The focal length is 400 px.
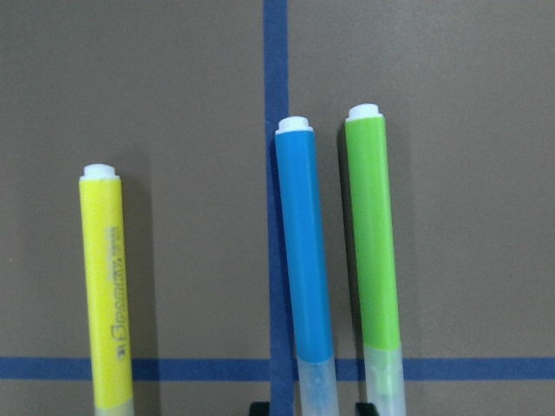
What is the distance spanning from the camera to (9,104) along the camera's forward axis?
167 mm

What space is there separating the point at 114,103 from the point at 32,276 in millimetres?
82

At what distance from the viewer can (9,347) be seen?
173 mm

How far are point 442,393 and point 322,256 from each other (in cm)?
8.3

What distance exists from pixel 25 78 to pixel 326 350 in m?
0.167

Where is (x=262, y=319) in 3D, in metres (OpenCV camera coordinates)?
(-0.007, 0.048, 0.171)

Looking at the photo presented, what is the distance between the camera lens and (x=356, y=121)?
155 millimetres

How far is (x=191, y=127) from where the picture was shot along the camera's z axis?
16.7cm

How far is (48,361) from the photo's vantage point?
6.81 inches

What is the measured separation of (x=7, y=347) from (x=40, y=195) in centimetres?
6.8

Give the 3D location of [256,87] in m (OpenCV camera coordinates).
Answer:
(-0.009, -0.050, 0.166)

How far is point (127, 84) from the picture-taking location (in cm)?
16.7

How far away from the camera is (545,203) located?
168 mm

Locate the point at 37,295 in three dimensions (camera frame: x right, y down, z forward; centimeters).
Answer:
(-10.3, 3.8, 17.2)

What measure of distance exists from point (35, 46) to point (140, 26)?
0.045 m

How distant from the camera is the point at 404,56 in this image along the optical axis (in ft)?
0.541

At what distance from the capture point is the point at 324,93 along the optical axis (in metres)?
0.166

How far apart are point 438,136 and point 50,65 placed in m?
0.164
